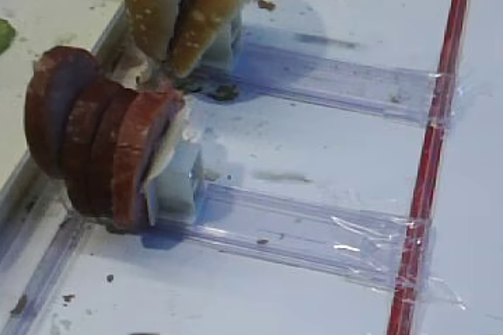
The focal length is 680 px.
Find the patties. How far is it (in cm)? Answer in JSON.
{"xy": [98, 152], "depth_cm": 29.9}
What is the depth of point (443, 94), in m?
0.404
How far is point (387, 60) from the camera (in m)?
0.420
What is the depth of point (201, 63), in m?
0.400
